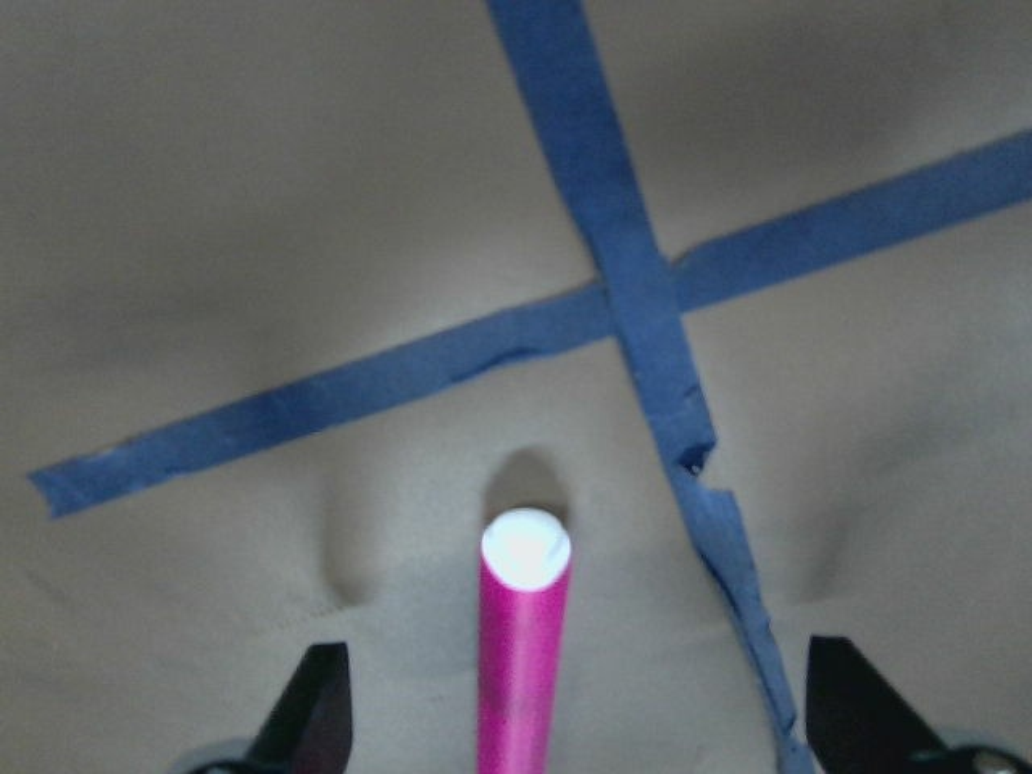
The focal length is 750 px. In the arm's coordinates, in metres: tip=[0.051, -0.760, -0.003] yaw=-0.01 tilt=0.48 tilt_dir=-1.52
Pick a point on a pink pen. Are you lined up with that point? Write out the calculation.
Pink pen: pixel (524, 547)
Going straight down, the gripper lands at: (575, 662)
Error right in the image ≈ -0.010 m
Error up in the image ≈ 0.047 m
Image right, in the arm's axes = (cos(yaw), sin(yaw)) = (cos(-0.01), sin(-0.01)) = (1.000, -0.010)
Image up, in the arm's axes = (-sin(yaw), cos(yaw)) = (0.010, 1.000)
Move = error right * image right + error up * image up = -0.010 * (1.000, -0.010) + 0.047 * (0.010, 1.000) = (-0.010, 0.047) m
Target = tip + move = (0.051, -0.760) + (-0.010, 0.047) = (0.041, -0.713) m
Distance to move = sqrt((-0.010)^2 + 0.047^2) = 0.048 m
Lined up (within 0.02 m)? 0.048 >= 0.02, so no
